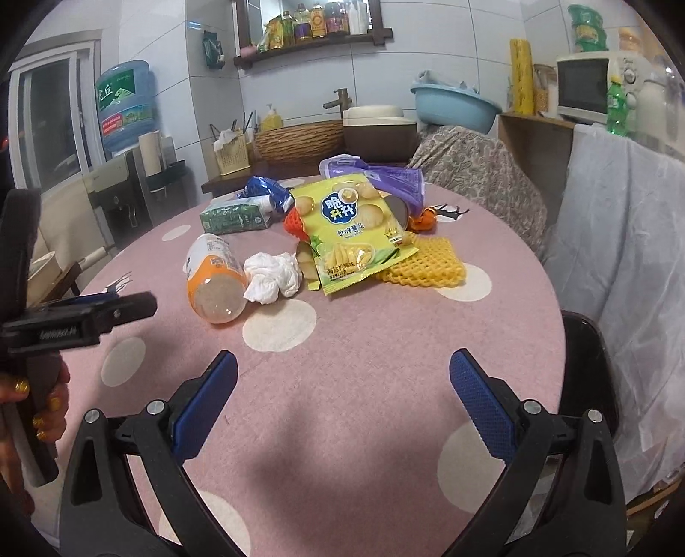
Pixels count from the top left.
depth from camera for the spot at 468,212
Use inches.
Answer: 15.8 inches.
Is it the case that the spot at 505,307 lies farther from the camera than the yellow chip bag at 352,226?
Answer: No.
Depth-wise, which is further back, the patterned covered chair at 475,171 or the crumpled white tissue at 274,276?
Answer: The patterned covered chair.
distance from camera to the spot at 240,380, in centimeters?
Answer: 18.5 centimeters.
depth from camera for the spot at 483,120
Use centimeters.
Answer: 69.1 centimeters.
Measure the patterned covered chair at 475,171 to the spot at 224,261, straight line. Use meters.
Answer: 0.789 meters.
